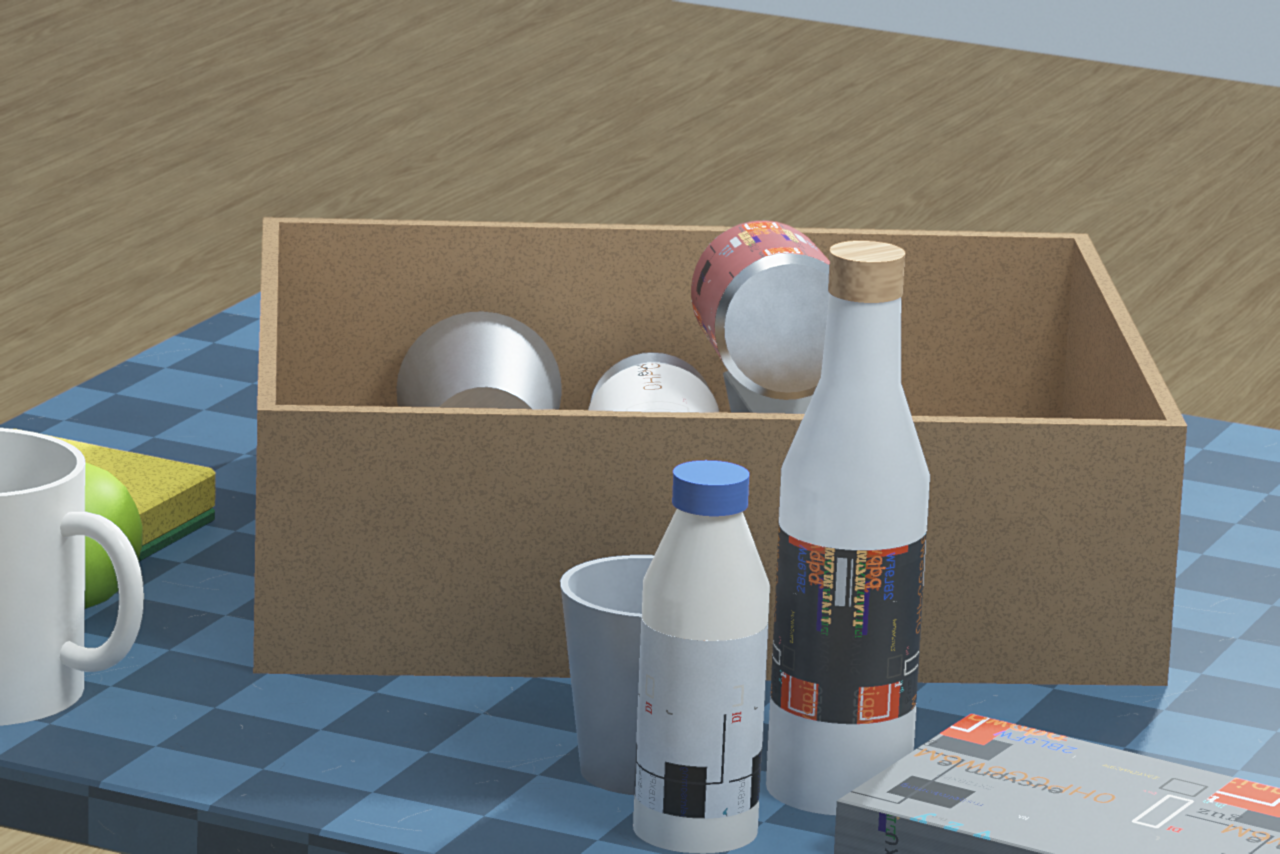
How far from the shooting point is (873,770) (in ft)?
6.857

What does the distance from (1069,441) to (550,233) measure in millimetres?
361

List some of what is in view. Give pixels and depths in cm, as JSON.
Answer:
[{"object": "mug", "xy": [52, 578], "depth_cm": 214.7}]

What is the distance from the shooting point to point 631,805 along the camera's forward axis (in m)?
2.095

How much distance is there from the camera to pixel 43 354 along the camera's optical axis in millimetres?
5472

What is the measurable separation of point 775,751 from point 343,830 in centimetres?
18.3

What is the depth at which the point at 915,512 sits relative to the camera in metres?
2.066

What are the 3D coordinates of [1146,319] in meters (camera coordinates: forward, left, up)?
(5.753, -0.568, 0.121)

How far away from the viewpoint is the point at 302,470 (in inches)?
86.38

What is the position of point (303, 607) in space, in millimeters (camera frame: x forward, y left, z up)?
(2214, 145, -78)

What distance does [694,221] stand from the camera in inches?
238.82

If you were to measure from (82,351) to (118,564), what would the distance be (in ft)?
11.077

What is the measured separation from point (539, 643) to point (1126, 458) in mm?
266

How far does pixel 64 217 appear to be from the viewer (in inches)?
235.41

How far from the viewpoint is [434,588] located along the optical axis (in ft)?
7.265

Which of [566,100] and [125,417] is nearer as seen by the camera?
[125,417]

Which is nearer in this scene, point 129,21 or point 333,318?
point 333,318
